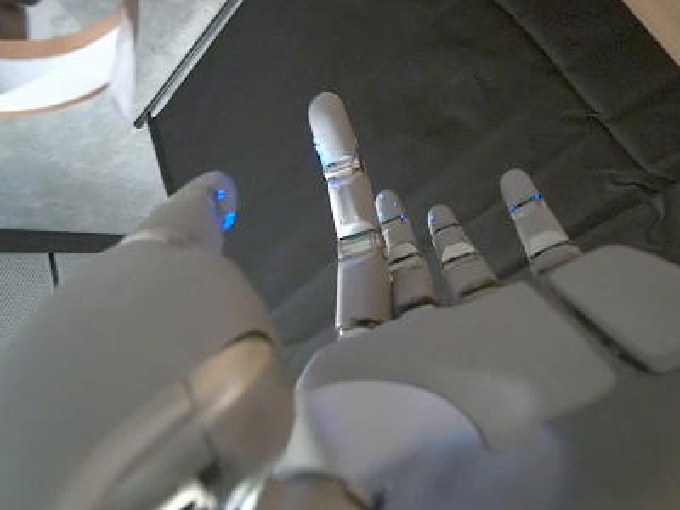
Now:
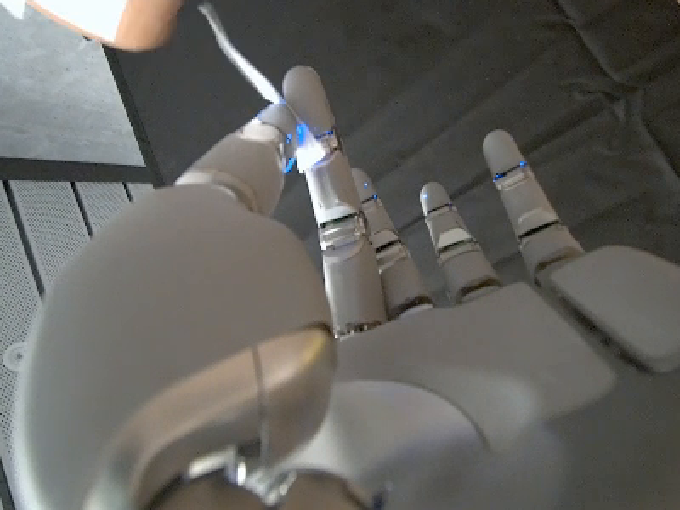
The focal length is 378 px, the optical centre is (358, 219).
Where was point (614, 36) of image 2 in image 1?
[644, 130]
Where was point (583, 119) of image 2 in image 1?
[619, 211]
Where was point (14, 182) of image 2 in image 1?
[59, 255]
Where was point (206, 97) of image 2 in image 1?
[241, 182]
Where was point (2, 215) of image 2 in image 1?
[44, 284]
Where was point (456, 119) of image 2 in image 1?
[485, 208]
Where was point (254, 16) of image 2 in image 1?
[289, 109]
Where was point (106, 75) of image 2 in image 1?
[150, 157]
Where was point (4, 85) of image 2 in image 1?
[61, 168]
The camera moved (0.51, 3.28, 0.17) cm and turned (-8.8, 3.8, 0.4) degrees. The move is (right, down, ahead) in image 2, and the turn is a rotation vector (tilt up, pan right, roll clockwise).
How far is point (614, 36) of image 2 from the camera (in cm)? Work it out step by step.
Same point in image 1: (644, 130)
Lens distortion: small, but non-square pixels can throw off triangulation
Depth by eye ≈ 47.5 cm
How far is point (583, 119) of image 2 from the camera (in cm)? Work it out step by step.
Same point in image 1: (619, 211)
Lens distortion: small, but non-square pixels can throw off triangulation
Depth by eye ≈ 48.8 cm
